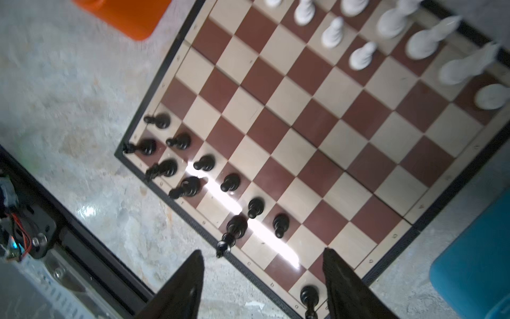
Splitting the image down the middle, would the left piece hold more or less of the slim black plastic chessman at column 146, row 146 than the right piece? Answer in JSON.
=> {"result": "more"}
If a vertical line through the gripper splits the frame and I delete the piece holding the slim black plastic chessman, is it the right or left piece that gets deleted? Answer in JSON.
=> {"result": "left"}
